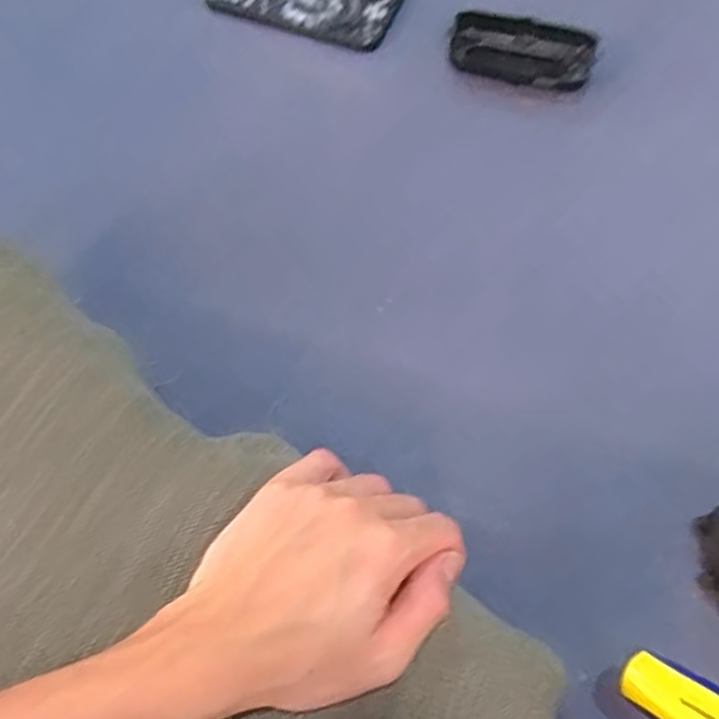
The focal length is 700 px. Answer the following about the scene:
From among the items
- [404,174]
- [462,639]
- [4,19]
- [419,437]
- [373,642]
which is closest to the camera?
[373,642]

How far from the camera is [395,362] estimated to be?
453 millimetres

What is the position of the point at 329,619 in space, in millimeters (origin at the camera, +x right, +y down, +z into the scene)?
(-13, 114, 307)

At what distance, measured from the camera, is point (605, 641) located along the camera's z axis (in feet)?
1.287

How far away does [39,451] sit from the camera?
370mm

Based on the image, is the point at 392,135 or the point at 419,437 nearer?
the point at 419,437

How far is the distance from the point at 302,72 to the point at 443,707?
1.448 ft

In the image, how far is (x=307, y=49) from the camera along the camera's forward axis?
552 millimetres

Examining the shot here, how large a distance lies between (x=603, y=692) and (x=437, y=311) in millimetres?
240

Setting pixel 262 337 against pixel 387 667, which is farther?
pixel 262 337

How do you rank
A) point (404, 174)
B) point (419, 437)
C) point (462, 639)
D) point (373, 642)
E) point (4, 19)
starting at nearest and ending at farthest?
point (373, 642)
point (462, 639)
point (419, 437)
point (404, 174)
point (4, 19)

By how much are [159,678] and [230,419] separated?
18.0cm

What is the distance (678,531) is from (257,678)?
258 mm

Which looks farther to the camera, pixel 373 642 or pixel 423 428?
pixel 423 428

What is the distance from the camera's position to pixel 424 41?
56.0 cm

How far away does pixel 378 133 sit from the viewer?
19.88 inches

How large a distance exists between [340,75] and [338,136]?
7.2 cm

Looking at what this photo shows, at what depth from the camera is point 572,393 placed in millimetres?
437

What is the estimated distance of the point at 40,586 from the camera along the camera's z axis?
0.349 meters

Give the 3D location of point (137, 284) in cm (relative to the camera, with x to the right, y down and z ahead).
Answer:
(-15.4, -5.2, 47.7)

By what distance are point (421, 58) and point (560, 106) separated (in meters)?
0.116

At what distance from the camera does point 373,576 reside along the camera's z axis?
314 millimetres

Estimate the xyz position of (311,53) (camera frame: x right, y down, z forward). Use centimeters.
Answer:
(-3.8, -24.4, 54.9)
